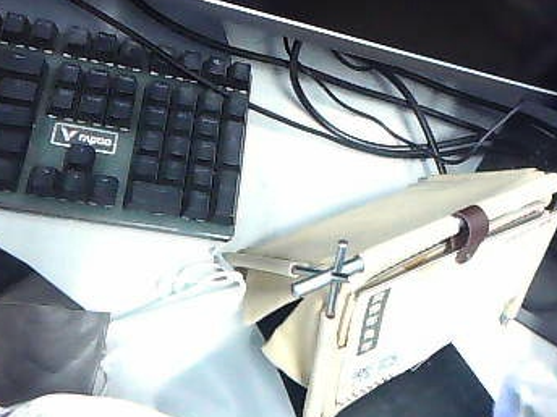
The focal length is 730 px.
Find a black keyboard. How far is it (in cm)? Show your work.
Position in the image: (80, 133)
Opposite edges: (32, 211), (69, 27)
Size in pixels = √((69 - 32)² + (211 - 27)²) = 188 px
Physical size ≈ 13.5 cm
Distance from the camera = focal length · physical size / size in pixels = 730 · 13.5 / 188 = 52.4 cm
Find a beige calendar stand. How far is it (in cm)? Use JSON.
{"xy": [418, 293], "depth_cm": 45.7}
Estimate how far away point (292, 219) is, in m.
0.569
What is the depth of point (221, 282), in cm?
51.1
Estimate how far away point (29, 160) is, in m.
0.491
